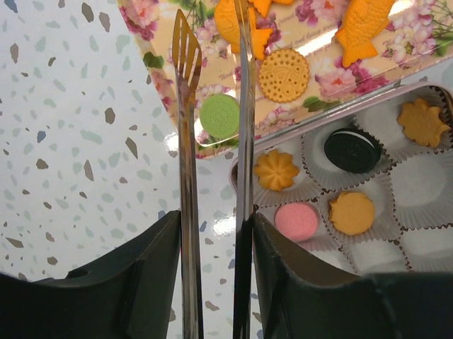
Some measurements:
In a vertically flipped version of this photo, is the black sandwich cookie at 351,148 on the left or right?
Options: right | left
right
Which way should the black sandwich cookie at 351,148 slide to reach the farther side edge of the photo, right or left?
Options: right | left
left
